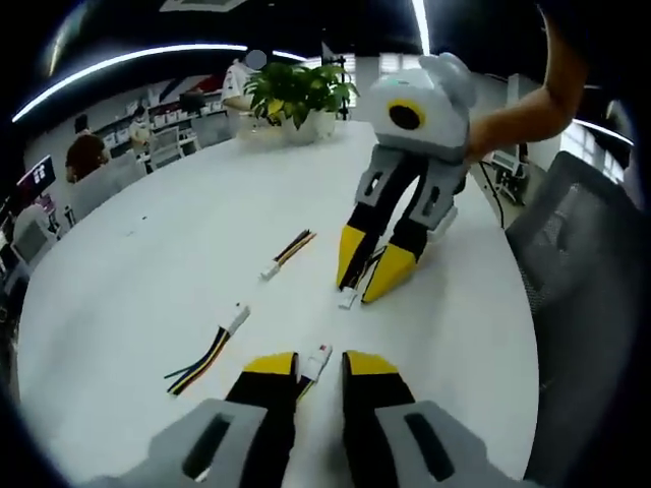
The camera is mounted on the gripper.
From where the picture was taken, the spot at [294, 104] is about 546 mm away.
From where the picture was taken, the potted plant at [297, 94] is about 539 mm away.
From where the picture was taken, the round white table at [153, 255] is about 215 mm away.
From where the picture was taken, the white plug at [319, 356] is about 124 mm away.
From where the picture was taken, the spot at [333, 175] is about 392 mm away.
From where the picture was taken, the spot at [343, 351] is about 129 mm away.
